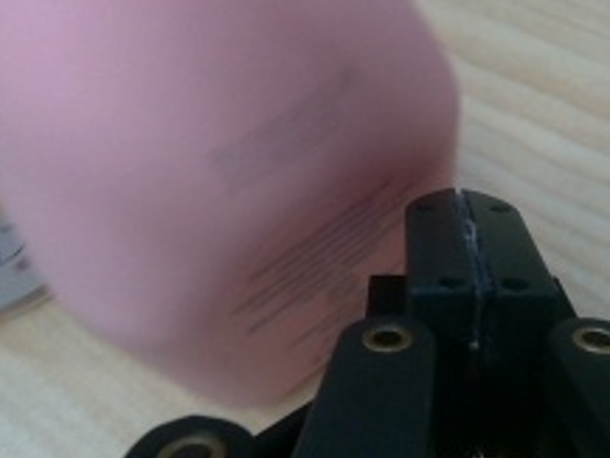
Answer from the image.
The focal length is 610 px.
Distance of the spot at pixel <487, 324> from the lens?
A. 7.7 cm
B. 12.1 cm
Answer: A
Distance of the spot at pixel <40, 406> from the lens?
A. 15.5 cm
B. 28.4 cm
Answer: A
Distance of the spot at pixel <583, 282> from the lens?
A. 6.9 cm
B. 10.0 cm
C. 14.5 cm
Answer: C
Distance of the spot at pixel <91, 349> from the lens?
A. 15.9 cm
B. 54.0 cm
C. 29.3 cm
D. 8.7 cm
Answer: A
